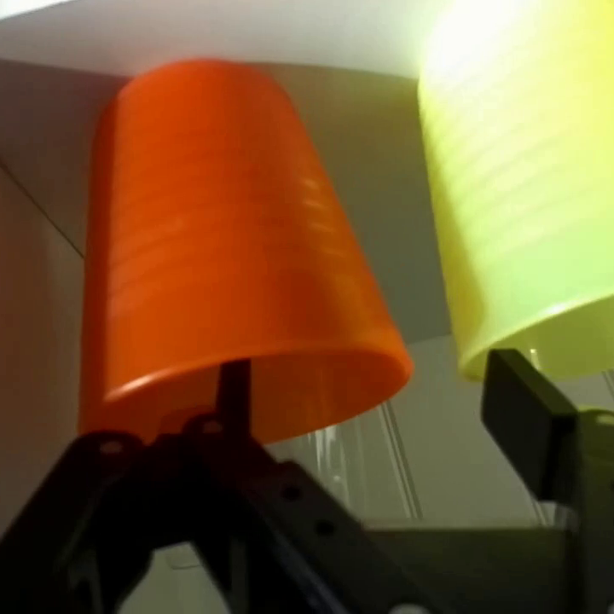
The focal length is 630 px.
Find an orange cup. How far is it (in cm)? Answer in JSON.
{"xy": [230, 278], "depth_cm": 12.0}
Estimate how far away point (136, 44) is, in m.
0.148
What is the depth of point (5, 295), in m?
0.162
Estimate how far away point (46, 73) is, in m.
0.151
